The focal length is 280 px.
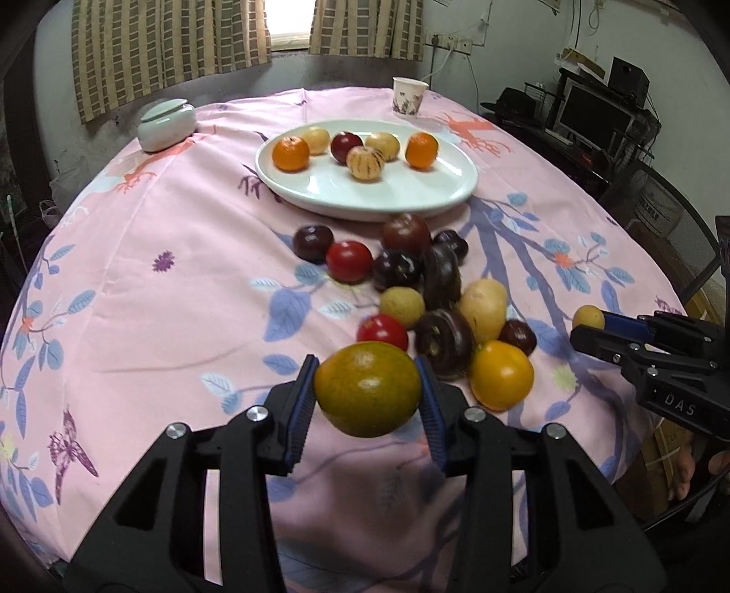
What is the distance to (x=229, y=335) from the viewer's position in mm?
169

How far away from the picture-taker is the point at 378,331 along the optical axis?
0.501 ft

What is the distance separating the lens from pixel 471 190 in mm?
250

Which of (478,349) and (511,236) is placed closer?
(478,349)

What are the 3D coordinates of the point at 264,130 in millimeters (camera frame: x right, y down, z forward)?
(-176, -278, 414)

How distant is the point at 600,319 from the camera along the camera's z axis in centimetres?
13.7

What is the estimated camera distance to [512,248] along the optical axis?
0.247m

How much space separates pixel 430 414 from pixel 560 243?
0.280 m

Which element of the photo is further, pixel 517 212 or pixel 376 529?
pixel 517 212

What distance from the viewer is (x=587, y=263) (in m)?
0.238

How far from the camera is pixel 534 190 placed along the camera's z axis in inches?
12.78

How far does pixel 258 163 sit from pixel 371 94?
1.722ft

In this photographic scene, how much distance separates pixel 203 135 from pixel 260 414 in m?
0.565

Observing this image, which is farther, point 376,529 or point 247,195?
point 247,195

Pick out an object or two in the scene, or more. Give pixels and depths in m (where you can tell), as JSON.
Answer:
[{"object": "tabletop", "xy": [137, 283], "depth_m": 0.191}, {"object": "white plate", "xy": [365, 200]}, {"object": "green-yellow fruit", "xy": [367, 387], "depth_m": 0.091}]

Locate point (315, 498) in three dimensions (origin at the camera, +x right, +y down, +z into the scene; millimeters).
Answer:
(-24, 101, 105)

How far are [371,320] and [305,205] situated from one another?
125 mm

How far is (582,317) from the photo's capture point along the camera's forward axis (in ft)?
0.470
